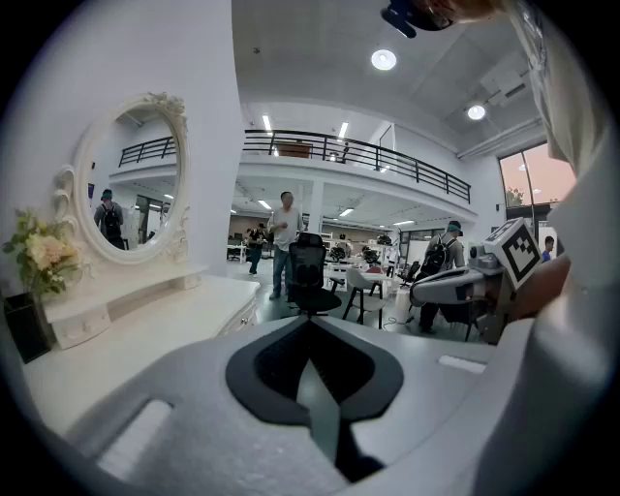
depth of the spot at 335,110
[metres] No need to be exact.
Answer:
3.43 metres
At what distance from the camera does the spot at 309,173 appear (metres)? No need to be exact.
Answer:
3.25 metres
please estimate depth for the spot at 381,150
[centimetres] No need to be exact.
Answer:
347 centimetres
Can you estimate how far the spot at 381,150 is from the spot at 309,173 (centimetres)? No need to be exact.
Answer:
226 centimetres
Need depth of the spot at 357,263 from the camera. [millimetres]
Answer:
3701 millimetres
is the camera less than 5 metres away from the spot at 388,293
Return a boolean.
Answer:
true
